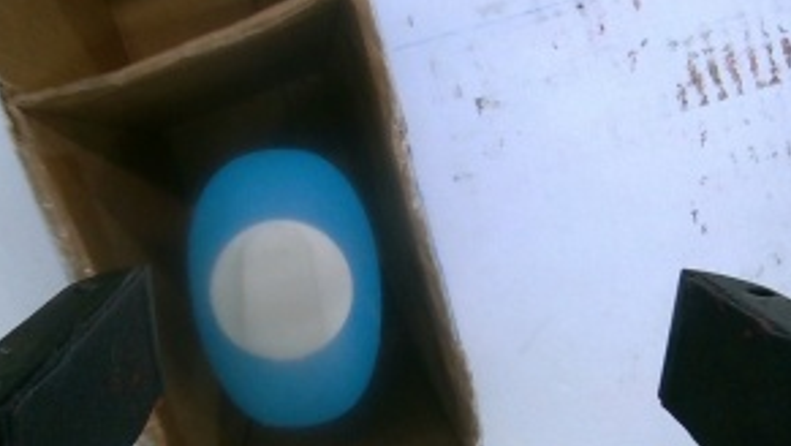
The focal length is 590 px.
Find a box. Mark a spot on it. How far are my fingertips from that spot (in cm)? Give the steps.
Where the fingertips would meet: pixel (404, 288), depth ≈ 11.2 cm
Box: pixel (129, 1), depth ≈ 30.2 cm
Ahead = object depth - fingertip depth = 30.2 - 11.2 = 19.0 cm
Right of the fingertips ≈ -12.4 cm
Down from the fingertips ≈ -13.7 cm
Total distance = sqrt(ahead^2 + right^2 + down^2) = sqrt(19.0^2 + (-12.4)^2 + (-13.7)^2) = 26.5 cm
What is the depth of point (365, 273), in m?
0.158
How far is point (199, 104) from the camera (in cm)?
26.2
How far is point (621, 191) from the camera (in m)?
0.337
